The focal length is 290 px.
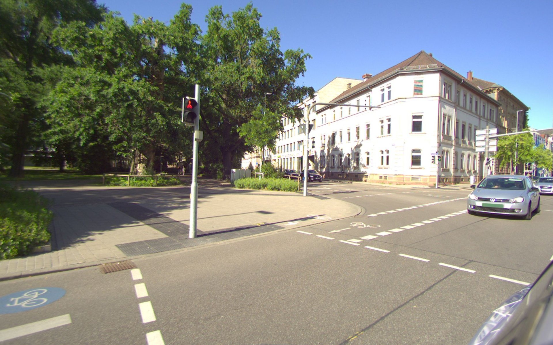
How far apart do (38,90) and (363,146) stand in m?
35.6

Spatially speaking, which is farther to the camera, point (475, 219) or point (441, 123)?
point (441, 123)

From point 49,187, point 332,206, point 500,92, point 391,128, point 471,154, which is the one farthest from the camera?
point 500,92

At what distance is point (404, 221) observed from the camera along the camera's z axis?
28.8 feet

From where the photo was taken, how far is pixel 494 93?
4577 centimetres

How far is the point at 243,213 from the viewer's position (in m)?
9.59

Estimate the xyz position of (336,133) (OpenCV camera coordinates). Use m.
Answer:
(10.51, -5.66, 46.92)

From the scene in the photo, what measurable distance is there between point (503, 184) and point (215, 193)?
12.7 meters

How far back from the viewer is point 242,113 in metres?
29.8

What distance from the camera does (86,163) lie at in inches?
1682

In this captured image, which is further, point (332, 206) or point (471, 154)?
point (471, 154)

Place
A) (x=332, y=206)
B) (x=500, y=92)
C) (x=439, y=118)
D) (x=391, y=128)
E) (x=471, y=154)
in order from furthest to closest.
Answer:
(x=500, y=92), (x=471, y=154), (x=391, y=128), (x=439, y=118), (x=332, y=206)

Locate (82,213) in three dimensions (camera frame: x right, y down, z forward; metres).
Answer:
(-5.65, 1.26, 8.50)

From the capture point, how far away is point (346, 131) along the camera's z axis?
4382 cm

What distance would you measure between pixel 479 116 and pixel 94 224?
4660 centimetres

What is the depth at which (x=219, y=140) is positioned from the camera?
33676 millimetres

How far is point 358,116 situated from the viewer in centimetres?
4052

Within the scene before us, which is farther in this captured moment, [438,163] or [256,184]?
[438,163]

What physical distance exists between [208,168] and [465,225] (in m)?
50.1

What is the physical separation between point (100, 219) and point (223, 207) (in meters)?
4.03

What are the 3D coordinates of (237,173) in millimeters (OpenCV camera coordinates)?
(-2767, 294, 22567)

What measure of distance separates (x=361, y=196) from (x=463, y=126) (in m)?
27.5

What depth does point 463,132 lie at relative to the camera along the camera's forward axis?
35457mm
